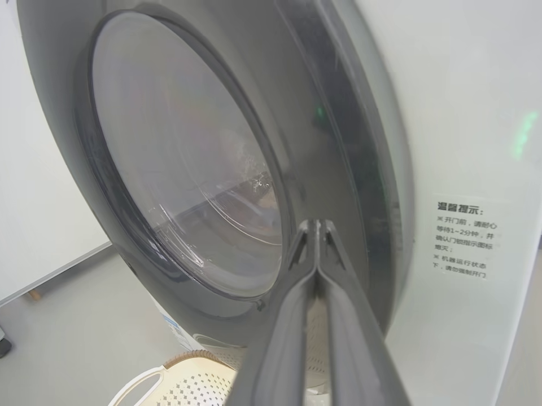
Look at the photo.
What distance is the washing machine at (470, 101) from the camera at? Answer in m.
The camera sees the washing machine at (470, 101) at a depth of 0.121 meters.
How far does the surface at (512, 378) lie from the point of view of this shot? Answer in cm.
The range from the camera to the surface at (512, 378) is 41.1 centimeters.
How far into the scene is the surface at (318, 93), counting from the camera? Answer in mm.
In this image, the depth of the surface at (318, 93) is roughly 131 millimeters.
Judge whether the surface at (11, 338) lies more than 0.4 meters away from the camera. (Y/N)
Y.
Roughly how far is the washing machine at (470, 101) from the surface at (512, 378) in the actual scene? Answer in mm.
Measured in 3D, the distance from the washing machine at (470, 101) to the surface at (512, 378) is 568 millimeters.
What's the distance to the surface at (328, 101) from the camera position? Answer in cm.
The surface at (328, 101) has a depth from the camera of 12.9 centimeters.
